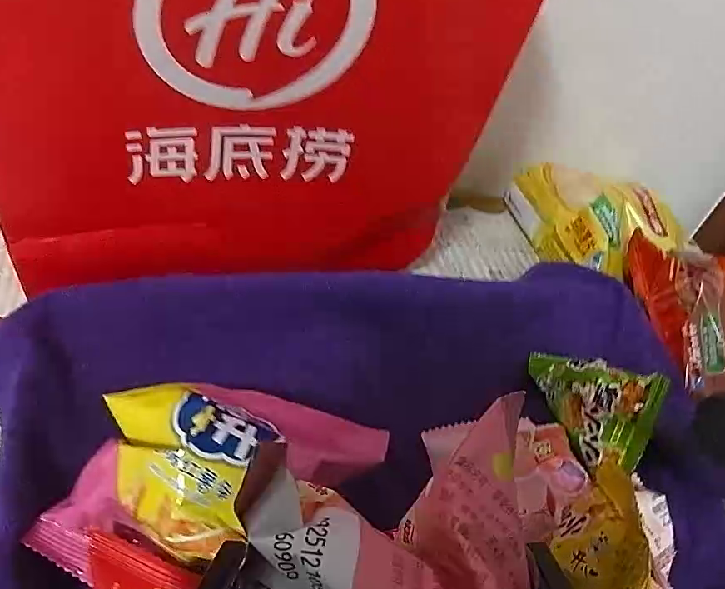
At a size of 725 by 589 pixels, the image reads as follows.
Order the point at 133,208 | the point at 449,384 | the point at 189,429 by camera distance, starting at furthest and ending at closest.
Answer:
the point at 449,384 → the point at 133,208 → the point at 189,429

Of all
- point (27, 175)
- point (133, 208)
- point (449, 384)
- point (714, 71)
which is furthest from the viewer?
point (714, 71)

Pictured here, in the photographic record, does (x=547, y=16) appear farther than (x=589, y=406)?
Yes

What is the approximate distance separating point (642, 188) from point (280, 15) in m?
0.341

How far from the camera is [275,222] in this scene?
0.790 ft

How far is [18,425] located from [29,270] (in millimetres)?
89

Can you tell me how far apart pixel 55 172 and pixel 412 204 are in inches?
6.66

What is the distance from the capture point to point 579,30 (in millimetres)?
326

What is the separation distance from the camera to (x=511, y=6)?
0.180 metres

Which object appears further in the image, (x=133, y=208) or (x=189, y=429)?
(x=133, y=208)

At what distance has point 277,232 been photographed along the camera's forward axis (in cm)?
24.5

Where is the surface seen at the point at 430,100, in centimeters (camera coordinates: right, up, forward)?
(2.8, 8.6, 21.0)

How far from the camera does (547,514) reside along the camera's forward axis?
0.192m

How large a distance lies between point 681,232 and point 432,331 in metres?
0.290

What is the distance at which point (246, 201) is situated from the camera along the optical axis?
22.8 cm

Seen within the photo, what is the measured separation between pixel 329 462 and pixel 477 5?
0.180 metres

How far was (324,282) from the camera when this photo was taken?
0.794 ft

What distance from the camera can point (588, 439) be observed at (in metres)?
0.230

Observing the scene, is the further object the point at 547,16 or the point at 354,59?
the point at 547,16

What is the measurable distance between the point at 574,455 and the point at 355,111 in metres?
0.197

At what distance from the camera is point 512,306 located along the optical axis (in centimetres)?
27.4

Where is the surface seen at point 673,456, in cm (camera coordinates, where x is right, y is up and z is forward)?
(17.3, -8.0, 23.4)

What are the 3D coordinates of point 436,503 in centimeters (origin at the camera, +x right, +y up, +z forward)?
(1.4, -4.0, 9.3)
